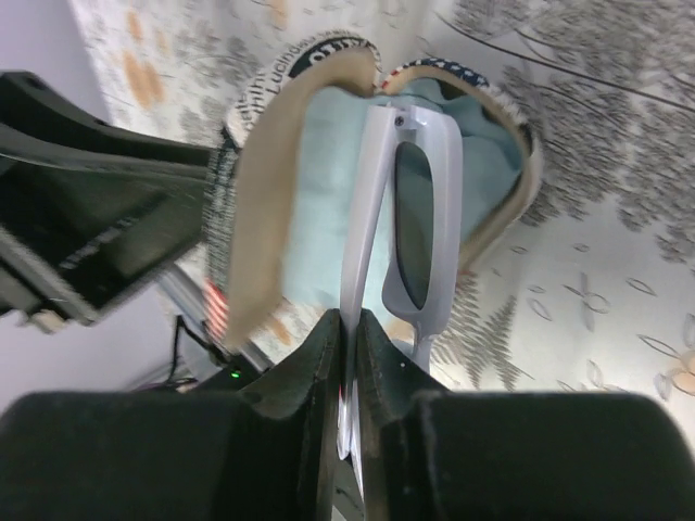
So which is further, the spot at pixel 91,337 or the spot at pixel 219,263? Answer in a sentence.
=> That's the spot at pixel 91,337.
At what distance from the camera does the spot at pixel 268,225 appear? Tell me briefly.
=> Roughly 13.3 centimeters.
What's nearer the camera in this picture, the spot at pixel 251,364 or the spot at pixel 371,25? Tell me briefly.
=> The spot at pixel 371,25, I think.
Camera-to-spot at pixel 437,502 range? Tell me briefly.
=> About 3.4 centimeters from the camera.
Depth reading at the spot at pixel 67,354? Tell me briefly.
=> Close to 65.7 centimeters.
